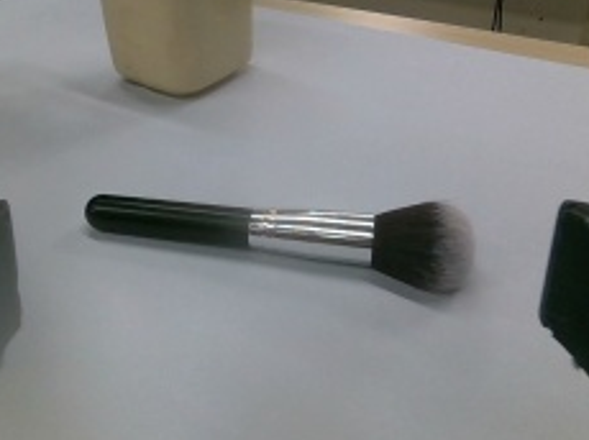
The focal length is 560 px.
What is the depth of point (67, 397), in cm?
18.6
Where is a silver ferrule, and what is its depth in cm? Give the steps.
Location: (293, 231)
Endpoints: (249, 230), (371, 239)
Apparent size = √((371 − 249)² + (239 − 230)²) = 122 px
Actual size ≈ 5.0 cm
Depth = focal length × actual size ÷ apparent size = 560 × 5.0 ÷ 122 = 23.0 cm
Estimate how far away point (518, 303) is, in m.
0.206
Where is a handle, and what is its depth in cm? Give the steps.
Location: (160, 218)
Endpoints: (165, 240), (169, 199)
Apparent size = √((169 − 165)² + (240 − 199)²) = 41 px
Actual size ≈ 1.8 cm
Depth = focal length × actual size ÷ apparent size = 560 × 1.8 ÷ 41 = 24.6 cm
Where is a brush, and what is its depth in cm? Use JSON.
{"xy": [408, 241], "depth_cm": 21.0}
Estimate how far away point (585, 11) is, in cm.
126.7
